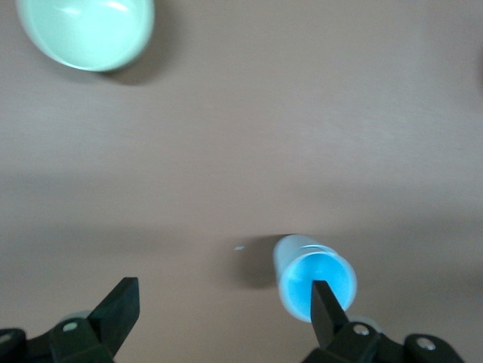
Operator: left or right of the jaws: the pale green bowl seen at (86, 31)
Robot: left
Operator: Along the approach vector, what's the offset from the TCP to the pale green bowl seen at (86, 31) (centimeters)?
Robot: 21.1
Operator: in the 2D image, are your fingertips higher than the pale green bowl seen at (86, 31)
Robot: no
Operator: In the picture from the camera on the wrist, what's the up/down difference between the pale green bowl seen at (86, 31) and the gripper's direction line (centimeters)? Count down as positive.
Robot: -23.2
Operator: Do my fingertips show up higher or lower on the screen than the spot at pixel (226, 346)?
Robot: higher
